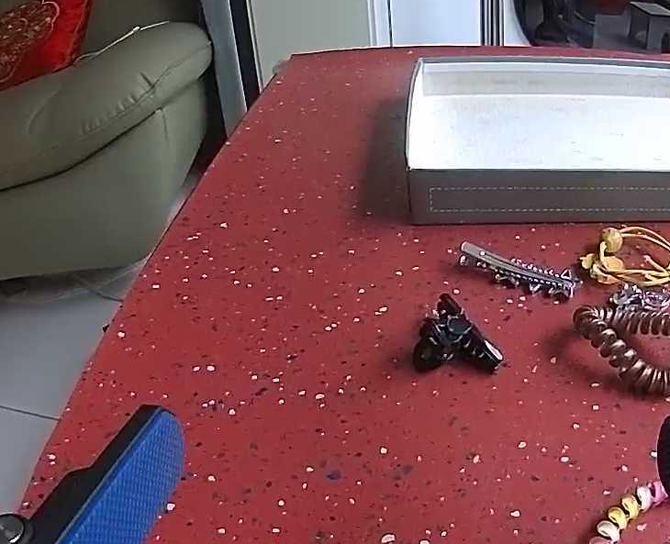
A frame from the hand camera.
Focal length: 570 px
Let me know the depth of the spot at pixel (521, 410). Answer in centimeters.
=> 21.7 cm or so.
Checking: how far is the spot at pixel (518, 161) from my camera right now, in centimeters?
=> About 36.7 cm.
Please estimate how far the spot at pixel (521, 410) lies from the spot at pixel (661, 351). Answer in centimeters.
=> Roughly 7.5 cm.
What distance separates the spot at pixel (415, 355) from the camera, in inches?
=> It's 9.7 in away.
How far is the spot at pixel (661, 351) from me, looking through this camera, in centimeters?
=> 22.5 cm from the camera.
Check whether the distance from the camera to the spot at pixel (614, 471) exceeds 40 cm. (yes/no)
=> no
